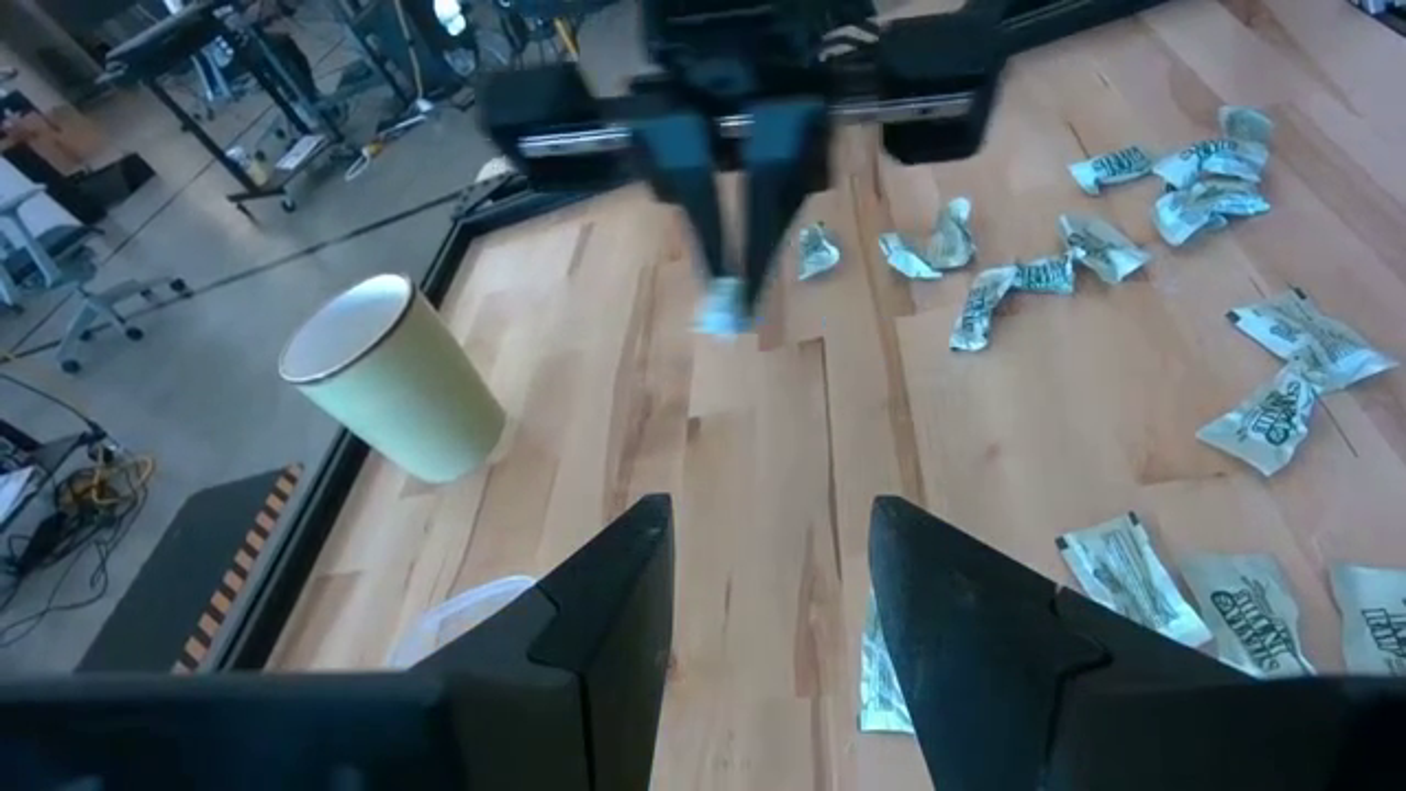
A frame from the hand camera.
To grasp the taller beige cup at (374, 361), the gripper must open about 8.5 centimetres.
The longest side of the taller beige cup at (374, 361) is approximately 13.5 centimetres.
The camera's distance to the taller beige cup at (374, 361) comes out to 40.9 centimetres.
